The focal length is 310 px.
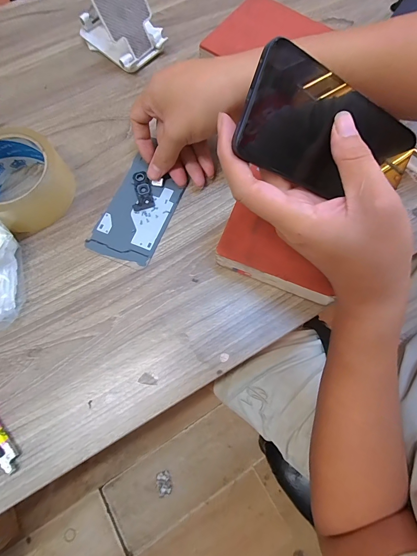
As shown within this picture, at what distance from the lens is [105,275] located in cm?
31.5

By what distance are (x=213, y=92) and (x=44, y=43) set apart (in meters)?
0.33

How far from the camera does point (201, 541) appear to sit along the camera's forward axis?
89.7 centimetres

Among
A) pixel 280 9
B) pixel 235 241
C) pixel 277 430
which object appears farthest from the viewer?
pixel 277 430

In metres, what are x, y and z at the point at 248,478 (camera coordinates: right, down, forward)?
(0.115, 0.559, 0.911)

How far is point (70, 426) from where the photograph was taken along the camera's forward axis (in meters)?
0.28

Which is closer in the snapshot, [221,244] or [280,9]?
[221,244]

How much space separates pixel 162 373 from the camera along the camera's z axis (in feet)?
0.95

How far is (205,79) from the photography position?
0.786 ft

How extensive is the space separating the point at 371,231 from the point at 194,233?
0.583 ft

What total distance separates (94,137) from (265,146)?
0.832 ft

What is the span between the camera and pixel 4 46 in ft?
1.30

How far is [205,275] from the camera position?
312 millimetres

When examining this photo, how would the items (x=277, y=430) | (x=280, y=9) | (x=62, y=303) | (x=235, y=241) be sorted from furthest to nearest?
(x=277, y=430) → (x=280, y=9) → (x=62, y=303) → (x=235, y=241)

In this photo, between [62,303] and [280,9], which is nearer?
[62,303]

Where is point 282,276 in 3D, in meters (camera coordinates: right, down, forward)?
(0.066, -0.003, 0.272)

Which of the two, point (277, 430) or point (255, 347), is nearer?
point (255, 347)

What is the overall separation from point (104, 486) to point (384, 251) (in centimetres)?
102.1

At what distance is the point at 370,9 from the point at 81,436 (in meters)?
0.62

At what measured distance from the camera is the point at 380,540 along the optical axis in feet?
0.86

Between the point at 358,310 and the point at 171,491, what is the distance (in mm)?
918

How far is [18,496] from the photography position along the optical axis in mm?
269

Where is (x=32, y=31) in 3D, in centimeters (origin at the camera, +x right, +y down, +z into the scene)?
(-25.0, -35.0, 40.6)
